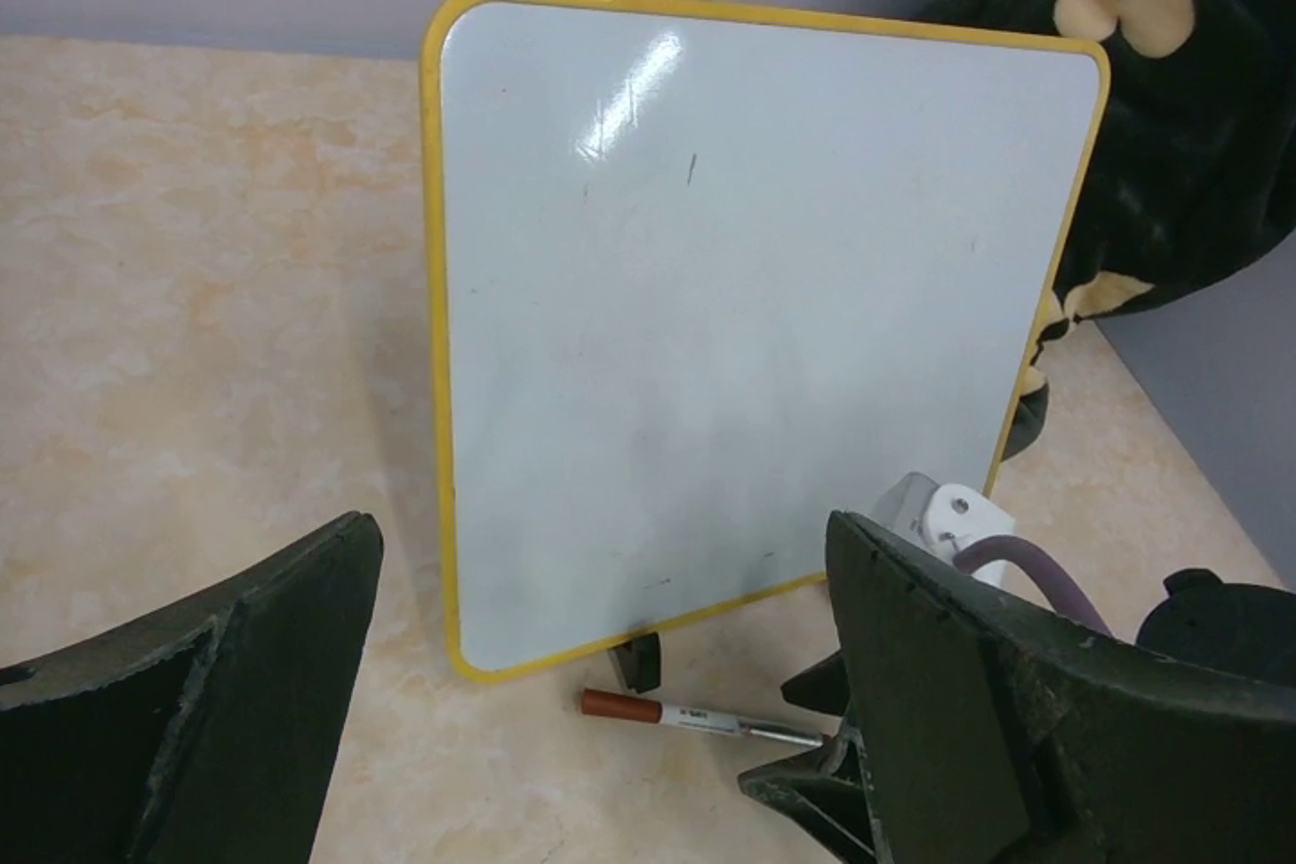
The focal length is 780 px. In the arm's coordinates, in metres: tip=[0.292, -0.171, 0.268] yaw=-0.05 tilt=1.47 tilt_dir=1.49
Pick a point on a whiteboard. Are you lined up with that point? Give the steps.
Whiteboard: pixel (747, 207)
Where the gripper would land if lowered straight down: (432, 775)
Gap right in the image: about 0.079 m
Gap up in the image: about 0.184 m
Image right, in the arm's axes = (cos(yaw), sin(yaw)) = (cos(-0.05), sin(-0.05)) = (0.999, -0.050)
Image up, in the arm's axes = (-sin(yaw), cos(yaw)) = (0.050, 0.999)
Move = gap right * image right + gap up * image up = 0.079 * (0.999, -0.050) + 0.184 * (0.050, 0.999) = (0.088, 0.180) m
Goal = tip + move = (0.292, -0.171) + (0.088, 0.180) = (0.380, 0.009) m
Distance to move = sqrt(0.088^2 + 0.180^2) = 0.200 m
Lined up (within 0.02 m)? 0.200 >= 0.02, so no
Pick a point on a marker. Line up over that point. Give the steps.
Marker: pixel (616, 706)
Where the gripper would land if lowered straight down: (432, 775)
Gap right in the image: about 0.084 m
Gap up in the image: about 0.035 m
Image right, in the arm's axes = (cos(yaw), sin(yaw)) = (cos(-0.05), sin(-0.05)) = (0.999, -0.050)
Image up, in the arm's axes = (-sin(yaw), cos(yaw)) = (0.050, 0.999)
Move = gap right * image right + gap up * image up = 0.084 * (0.999, -0.050) + 0.035 * (0.050, 0.999) = (0.086, 0.031) m
Goal = tip + move = (0.292, -0.171) + (0.086, 0.031) = (0.378, -0.140) m
Distance to move = sqrt(0.086^2 + 0.031^2) = 0.091 m
Lined up before the move (within 0.02 m)? 0.091 >= 0.02, so no
